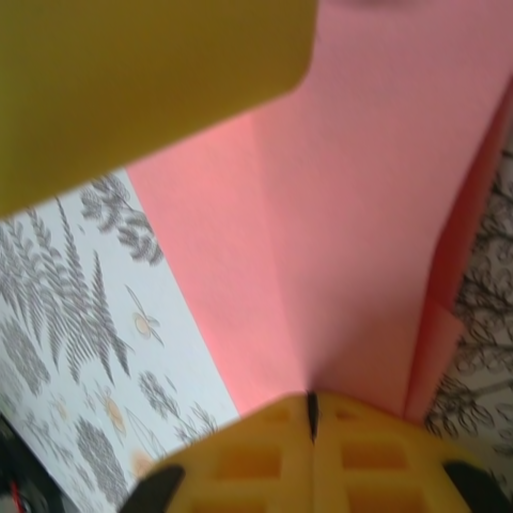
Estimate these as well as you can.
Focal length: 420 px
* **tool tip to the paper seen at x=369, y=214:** 50 mm
